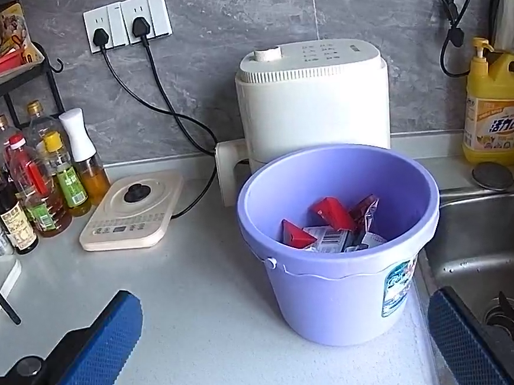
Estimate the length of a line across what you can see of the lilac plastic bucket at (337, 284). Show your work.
Physical span ≈ 21.7 cm
Opposite edges: (309, 148), (395, 321)
Span in the image = √((395 - 309)² + (321 - 148)²) = 193 px
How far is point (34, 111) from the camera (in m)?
0.602
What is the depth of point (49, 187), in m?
0.611
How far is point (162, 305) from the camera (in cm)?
46.0
